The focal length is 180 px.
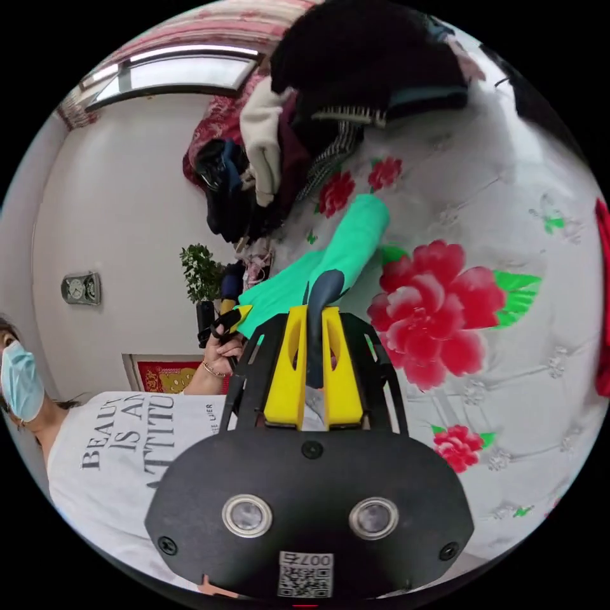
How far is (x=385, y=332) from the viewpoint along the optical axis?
260mm

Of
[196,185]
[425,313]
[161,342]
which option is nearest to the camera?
[425,313]

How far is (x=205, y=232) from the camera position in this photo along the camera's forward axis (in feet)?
4.12

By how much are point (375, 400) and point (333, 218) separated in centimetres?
41.6

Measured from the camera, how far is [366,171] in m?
0.29

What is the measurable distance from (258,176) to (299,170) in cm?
12.8

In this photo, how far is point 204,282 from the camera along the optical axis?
100.5 cm

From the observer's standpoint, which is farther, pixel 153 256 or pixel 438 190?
pixel 153 256

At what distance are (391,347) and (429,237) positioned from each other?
0.17m

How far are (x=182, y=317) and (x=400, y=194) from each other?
5.645 feet

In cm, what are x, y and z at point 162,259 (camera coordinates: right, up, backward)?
(-118.1, 43.4, -114.9)

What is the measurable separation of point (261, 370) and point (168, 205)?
67.34 inches

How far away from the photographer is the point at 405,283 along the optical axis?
0.775ft

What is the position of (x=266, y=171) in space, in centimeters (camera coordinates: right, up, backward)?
(-10.2, 36.4, -37.2)

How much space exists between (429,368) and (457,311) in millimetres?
82

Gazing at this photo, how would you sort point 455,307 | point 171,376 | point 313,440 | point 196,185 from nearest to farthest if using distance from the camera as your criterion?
point 313,440 < point 455,307 < point 196,185 < point 171,376

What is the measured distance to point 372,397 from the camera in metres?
0.06

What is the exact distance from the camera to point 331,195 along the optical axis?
0.40 meters

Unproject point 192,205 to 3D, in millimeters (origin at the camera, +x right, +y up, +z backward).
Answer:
(-927, 874, -1134)

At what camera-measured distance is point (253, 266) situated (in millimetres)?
713

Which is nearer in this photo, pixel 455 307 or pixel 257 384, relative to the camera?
pixel 257 384

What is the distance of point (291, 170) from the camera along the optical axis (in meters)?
0.34

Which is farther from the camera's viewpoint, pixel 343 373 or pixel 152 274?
pixel 152 274
